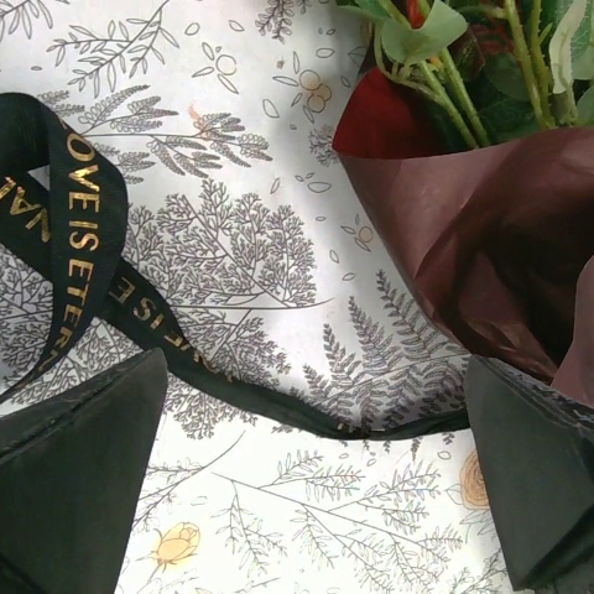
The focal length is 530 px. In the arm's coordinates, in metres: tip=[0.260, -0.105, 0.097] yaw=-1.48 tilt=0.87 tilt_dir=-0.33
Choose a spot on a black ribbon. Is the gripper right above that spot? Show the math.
Black ribbon: pixel (60, 225)
Going straight down, the gripper lands at: (228, 327)
Gap right in the picture ≈ -0.064 m
Gap up in the picture ≈ 0.041 m
Picture right, in the arm's axes = (cos(yaw), sin(yaw)) = (cos(-1.48), sin(-1.48)) = (0.091, -0.996)
Picture up, in the arm's axes = (-sin(yaw), cos(yaw)) = (0.996, 0.091)
Move = gap right * picture right + gap up * picture up = -0.064 * (0.091, -0.996) + 0.041 * (0.996, 0.091) = (0.035, 0.067) m
New position = tip + move = (0.260, -0.105) + (0.035, 0.067) = (0.295, -0.038) m
Distance to move = sqrt(0.035^2 + 0.067^2) = 0.076 m
Lined up (within 0.02 m)? 0.076 >= 0.02, so no
